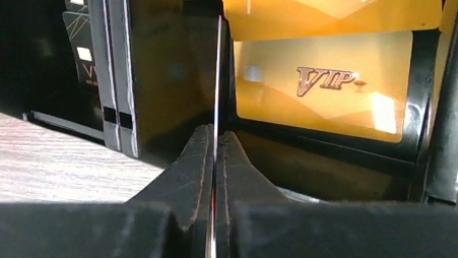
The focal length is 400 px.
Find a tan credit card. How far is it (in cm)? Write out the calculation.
Position in the image: (333, 83)
Edges: (236, 87), (407, 87)
Span in the image = 407 − 236 = 171 px
True span ≈ 8.4 cm
Depth = focal length × true span / span in the image = 400 × 8.4 / 171 = 19.6 cm
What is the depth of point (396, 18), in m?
0.147
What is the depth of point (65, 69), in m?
0.267
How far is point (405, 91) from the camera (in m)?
0.174
